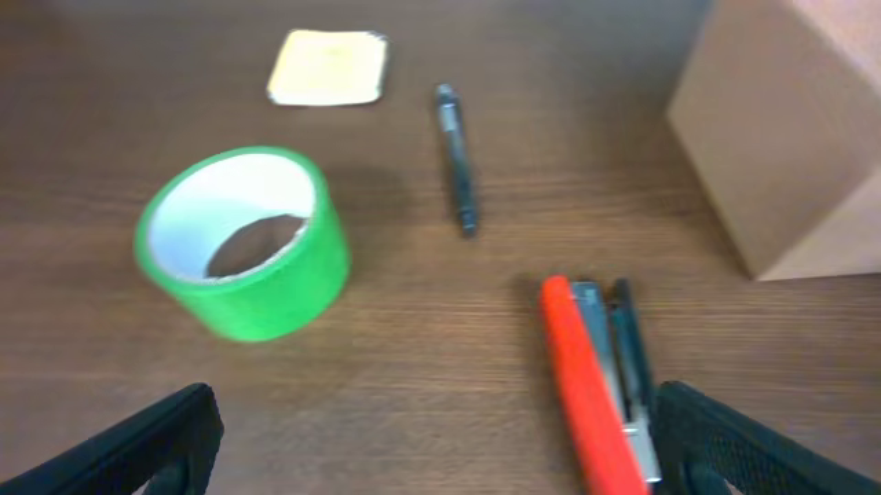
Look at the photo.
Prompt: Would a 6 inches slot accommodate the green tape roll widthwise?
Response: Yes.

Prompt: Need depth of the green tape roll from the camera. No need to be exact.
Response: About 10 inches.

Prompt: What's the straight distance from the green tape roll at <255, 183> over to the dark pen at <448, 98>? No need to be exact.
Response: About 6 inches.

